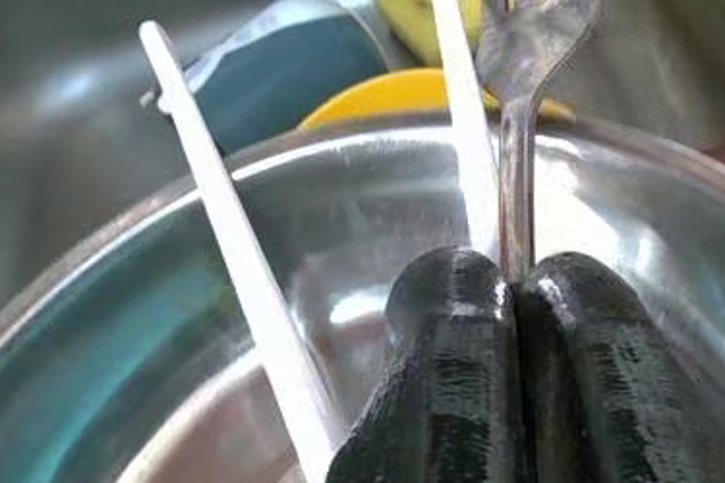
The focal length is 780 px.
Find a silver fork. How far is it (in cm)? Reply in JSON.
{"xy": [532, 31], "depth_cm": 14.6}
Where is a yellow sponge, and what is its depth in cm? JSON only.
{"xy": [403, 0], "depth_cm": 42.8}
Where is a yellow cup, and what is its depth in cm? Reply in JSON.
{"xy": [406, 89], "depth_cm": 34.4}
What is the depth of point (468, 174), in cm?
13.4
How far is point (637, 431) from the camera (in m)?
0.064
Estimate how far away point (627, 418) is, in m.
0.065
